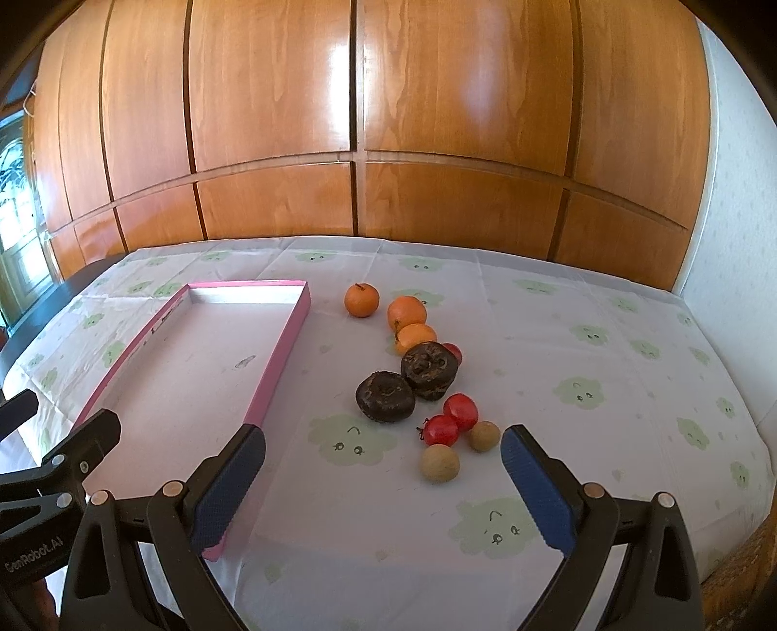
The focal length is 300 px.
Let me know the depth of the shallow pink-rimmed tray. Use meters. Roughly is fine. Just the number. 0.26
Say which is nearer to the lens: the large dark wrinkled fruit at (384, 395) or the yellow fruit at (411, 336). large dark wrinkled fruit
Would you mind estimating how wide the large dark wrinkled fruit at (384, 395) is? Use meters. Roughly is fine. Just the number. 0.04
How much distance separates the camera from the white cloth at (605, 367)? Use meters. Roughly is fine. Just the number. 0.29
